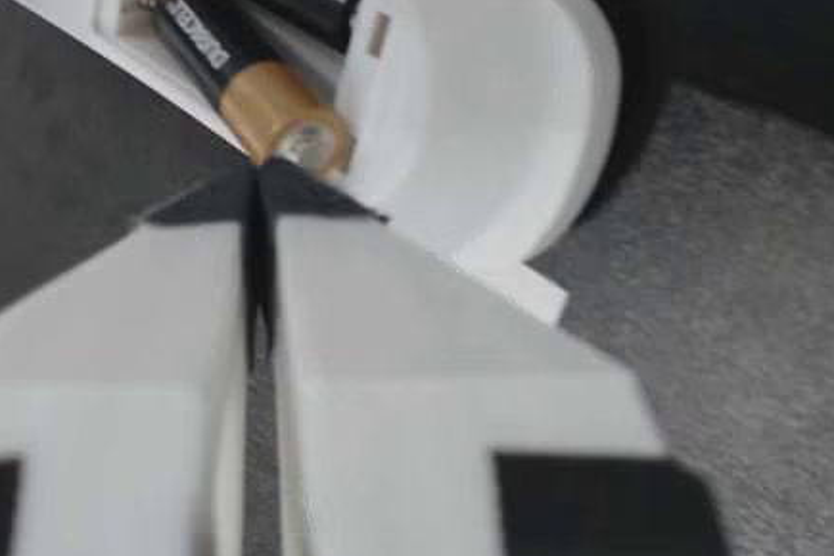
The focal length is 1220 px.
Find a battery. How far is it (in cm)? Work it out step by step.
Position in the image: (269, 108)
Endpoints: (212, 100), (271, 48)
Span in pixels = √((271 - 212)² + (100 - 48)²) = 79 px
Real span ≈ 1.2 cm
Distance from the camera = focal length × real span / span in pixels = 1220 × 1.2 / 79 = 18.5 cm
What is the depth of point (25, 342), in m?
0.08
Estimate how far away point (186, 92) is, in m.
0.20
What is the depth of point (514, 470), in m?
0.06
